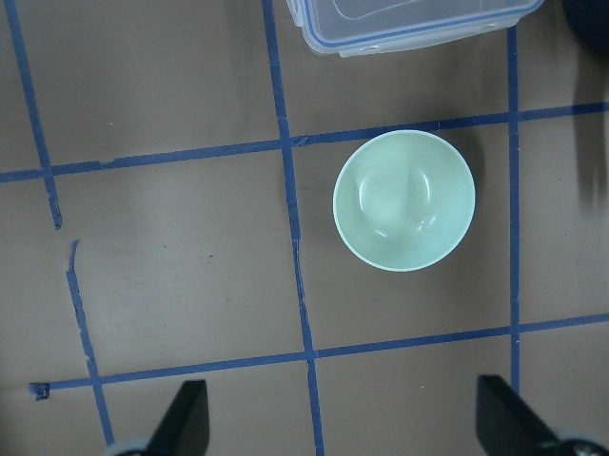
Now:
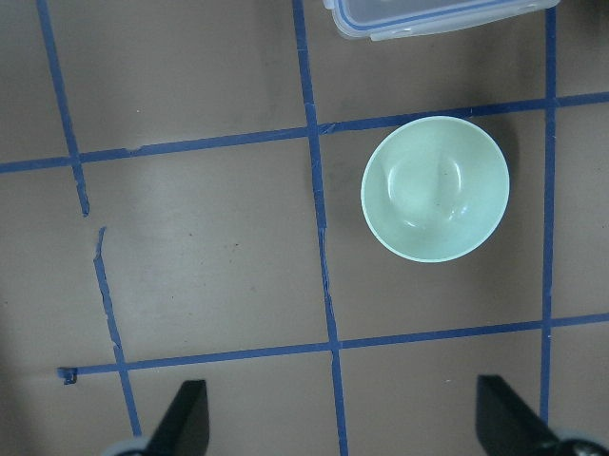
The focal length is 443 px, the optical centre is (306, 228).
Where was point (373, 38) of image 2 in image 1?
[342, 55]
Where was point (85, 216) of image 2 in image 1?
[57, 228]
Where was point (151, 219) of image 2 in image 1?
[125, 232]
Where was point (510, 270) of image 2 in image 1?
[479, 277]
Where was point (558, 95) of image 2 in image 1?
[520, 109]
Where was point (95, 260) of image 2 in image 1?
[68, 273]
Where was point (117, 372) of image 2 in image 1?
[91, 387]
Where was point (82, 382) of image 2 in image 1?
[54, 397]
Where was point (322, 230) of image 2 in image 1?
[296, 240]
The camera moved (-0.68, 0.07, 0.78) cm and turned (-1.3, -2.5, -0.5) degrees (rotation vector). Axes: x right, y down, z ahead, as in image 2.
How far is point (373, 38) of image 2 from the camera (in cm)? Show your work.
Same point in image 1: (342, 55)
Lens distortion: small
Corrected for the turn = (342, 55) rotated by (1.3, 2.5, 0.5) degrees = (364, 43)
Disparity in x = 364 - 373 = -9 px, too small to triangulate
Depth by eye ≈ 36.0 cm
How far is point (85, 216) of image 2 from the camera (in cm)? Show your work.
Same point in image 1: (57, 228)
Lens distortion: small
Corrected for the turn = (57, 228) rotated by (1.3, 2.5, 0.5) degrees = (82, 216)
Disparity in x = 82 - 85 = -3 px, too small to triangulate
Depth by eye ≈ 46.7 cm
